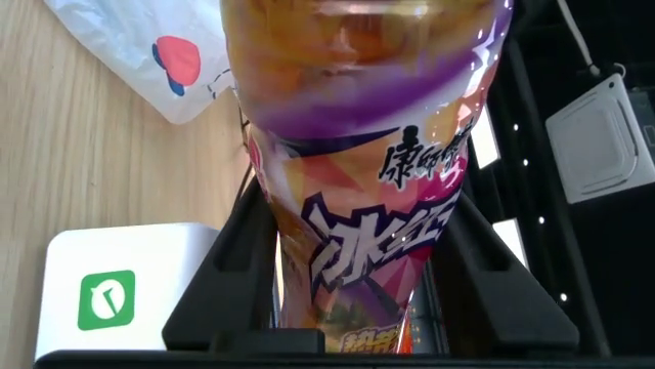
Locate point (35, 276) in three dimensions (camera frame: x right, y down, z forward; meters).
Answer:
(-0.103, 0.031, 0.118)

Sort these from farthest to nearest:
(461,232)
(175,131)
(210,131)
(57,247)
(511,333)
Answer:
(210,131) > (175,131) > (57,247) > (461,232) > (511,333)

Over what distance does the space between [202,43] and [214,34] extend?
0.011 metres

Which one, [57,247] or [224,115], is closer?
[57,247]

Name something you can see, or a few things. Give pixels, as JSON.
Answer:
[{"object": "bottle", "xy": [358, 133]}]

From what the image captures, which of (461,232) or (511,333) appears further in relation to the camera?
(461,232)

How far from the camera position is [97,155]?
0.161 meters

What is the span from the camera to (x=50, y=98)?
0.451 ft

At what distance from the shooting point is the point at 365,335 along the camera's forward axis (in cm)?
10.6

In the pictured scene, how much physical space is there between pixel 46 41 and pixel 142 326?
0.125m

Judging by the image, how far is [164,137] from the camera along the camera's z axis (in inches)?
9.32

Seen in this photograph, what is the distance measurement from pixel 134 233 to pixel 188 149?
0.177 meters

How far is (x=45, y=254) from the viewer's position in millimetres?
123

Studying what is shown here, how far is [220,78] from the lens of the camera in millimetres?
215

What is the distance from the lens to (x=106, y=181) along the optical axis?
0.166m

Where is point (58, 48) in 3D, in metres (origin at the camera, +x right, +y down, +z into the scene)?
(-0.117, -0.061, 0.145)

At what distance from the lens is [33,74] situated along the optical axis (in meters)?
0.131

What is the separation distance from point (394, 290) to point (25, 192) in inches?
5.23
